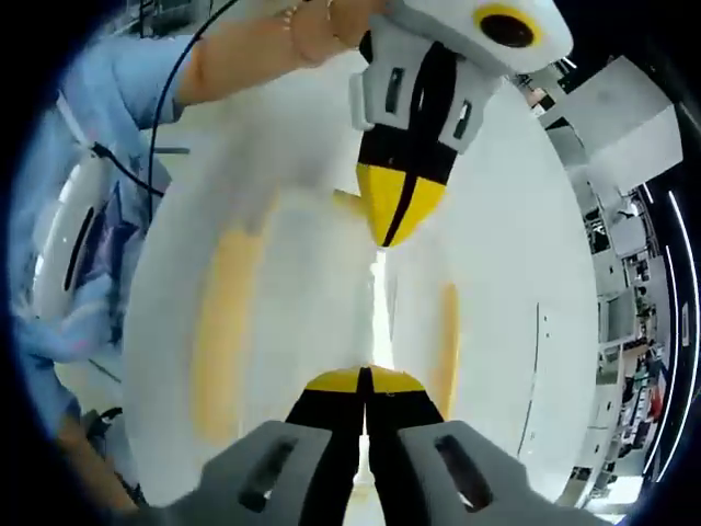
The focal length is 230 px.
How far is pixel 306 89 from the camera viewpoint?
0.271 meters

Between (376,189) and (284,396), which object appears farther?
(284,396)

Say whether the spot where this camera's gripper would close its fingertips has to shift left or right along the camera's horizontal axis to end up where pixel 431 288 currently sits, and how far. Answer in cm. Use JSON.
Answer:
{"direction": "right", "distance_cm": 6.3}

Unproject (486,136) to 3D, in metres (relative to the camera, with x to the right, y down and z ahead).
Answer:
(0.289, -0.307, 0.424)

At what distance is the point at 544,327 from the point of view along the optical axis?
324 mm

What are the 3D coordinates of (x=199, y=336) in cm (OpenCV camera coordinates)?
(-14.0, 6.0, 15.5)

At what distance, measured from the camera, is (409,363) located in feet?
0.710

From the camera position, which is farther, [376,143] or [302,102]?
[302,102]

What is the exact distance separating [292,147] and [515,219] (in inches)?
15.39

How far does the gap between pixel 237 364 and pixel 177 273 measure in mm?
98

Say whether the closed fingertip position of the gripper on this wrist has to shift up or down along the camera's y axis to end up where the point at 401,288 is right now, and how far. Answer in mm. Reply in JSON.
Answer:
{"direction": "up", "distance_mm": 33}

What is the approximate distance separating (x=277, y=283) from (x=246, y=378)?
0.294 ft

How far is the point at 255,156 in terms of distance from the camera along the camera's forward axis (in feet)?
0.708

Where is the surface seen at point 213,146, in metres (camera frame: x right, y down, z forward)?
(-0.175, -0.140, 0.200)

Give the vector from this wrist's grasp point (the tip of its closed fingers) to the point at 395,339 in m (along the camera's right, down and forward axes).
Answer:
(0.020, 0.016, 0.091)

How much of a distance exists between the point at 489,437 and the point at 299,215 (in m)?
0.381

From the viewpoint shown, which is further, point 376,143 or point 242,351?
point 242,351

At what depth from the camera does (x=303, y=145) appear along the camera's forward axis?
9.47 inches

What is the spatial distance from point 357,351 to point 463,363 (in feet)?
0.443

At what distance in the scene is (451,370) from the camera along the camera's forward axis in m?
0.231

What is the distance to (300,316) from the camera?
193mm

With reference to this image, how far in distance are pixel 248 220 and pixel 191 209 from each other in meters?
0.066

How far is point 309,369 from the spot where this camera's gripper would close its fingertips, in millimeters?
87

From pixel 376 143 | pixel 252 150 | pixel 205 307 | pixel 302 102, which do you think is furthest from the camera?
pixel 302 102

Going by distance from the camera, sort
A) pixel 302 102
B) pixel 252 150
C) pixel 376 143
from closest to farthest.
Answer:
pixel 376 143 < pixel 252 150 < pixel 302 102

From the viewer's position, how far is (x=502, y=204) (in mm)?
355

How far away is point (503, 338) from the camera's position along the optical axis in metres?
0.274
